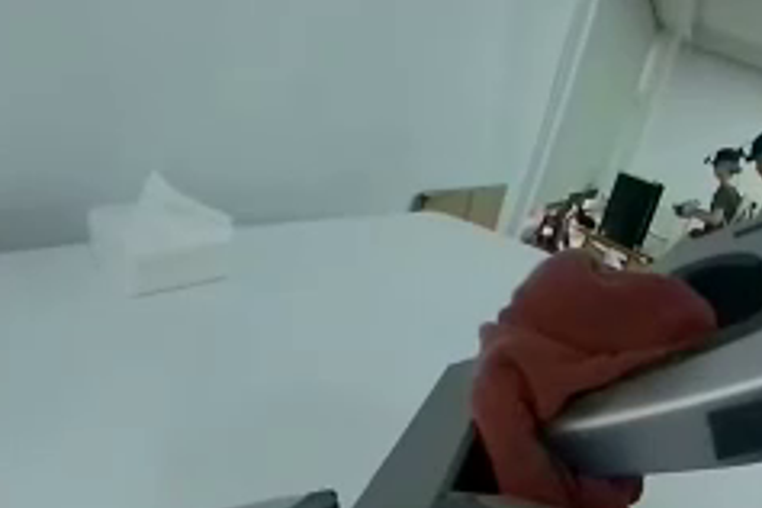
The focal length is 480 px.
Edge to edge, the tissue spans 113 mm.
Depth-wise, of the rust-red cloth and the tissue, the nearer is the rust-red cloth.
